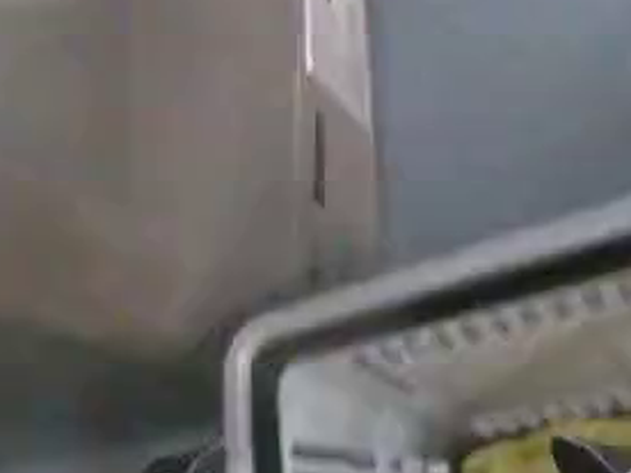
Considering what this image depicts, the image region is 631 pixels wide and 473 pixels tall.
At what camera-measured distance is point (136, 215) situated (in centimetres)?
43.2

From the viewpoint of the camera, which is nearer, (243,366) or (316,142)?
(243,366)

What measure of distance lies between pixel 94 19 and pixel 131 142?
6.7cm

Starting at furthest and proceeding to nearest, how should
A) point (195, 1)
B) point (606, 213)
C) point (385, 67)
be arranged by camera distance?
point (385, 67), point (195, 1), point (606, 213)

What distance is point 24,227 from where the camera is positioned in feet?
1.264

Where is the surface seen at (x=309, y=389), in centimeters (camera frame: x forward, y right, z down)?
(41.3, -0.3, 8.5)

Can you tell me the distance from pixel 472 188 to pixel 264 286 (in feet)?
0.664

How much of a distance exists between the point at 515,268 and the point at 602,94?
29.8cm

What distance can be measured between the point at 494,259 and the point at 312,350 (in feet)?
0.375

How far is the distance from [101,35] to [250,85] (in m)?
0.132

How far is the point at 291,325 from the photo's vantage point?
39.2cm

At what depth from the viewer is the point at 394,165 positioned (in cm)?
66.4

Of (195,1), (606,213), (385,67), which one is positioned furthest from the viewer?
(385,67)

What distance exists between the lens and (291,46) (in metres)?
0.579

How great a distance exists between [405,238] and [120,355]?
0.840 feet

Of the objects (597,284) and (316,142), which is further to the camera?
(316,142)

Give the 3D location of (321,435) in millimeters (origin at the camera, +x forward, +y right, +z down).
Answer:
(420, 4, 112)

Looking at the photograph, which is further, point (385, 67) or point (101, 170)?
point (385, 67)

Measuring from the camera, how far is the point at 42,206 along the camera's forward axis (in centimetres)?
38.5

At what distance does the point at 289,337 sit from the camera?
1.289 ft

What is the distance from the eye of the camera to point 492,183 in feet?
1.983

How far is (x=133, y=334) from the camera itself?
48.0 centimetres

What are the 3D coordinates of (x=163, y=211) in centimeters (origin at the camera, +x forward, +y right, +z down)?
(44.8, -8.8, -1.4)
